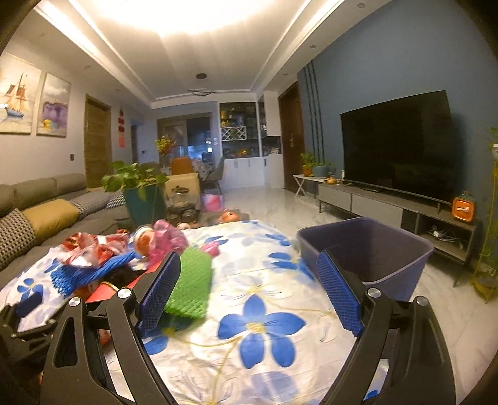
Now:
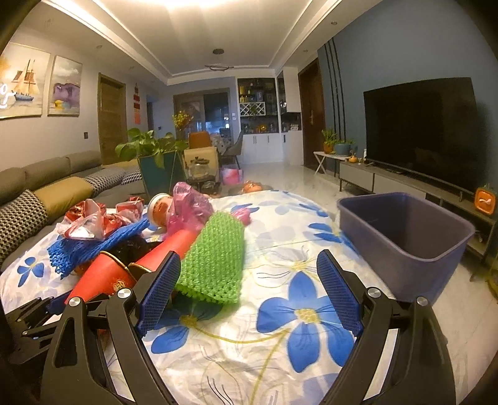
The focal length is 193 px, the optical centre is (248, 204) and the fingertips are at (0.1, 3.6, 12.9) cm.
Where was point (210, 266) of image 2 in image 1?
[183, 290]
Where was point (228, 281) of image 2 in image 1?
[197, 301]
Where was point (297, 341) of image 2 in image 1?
[246, 346]
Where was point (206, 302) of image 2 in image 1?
[181, 317]
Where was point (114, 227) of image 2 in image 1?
[106, 258]
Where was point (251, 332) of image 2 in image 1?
[214, 338]
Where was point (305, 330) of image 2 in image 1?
[253, 338]
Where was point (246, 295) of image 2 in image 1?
[211, 312]
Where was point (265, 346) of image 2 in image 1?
[223, 349]
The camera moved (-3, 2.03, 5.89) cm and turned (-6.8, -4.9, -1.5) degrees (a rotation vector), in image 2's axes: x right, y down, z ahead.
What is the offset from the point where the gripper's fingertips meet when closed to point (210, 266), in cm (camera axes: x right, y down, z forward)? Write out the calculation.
Match in image 1: (183, 290)
Lens distortion: too large to triangulate
Depth ~ 18.5 cm
Right of the camera ~ -3.8 cm
Down from the camera ~ 6.3 cm
Offset = (right, down, depth) - fingertips = (-3.8, 6.3, 18.5) - (0.1, 3.6, 12.9) = (-3.9, 2.7, 5.6) cm
Would closing now pinch that exact spot? no
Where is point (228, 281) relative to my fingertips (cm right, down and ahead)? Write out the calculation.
Match in image 1: (197, 301)
Lens distortion: too large to triangulate
Depth ~ 18.2 cm
Right of the camera ~ -2.0 cm
Down from the camera ~ 7.7 cm
Offset = (right, down, depth) - fingertips = (-2.0, 7.7, 18.2) - (0.1, 3.6, 12.9) = (-2.1, 4.1, 5.3) cm
Would closing now pinch that exact spot? no
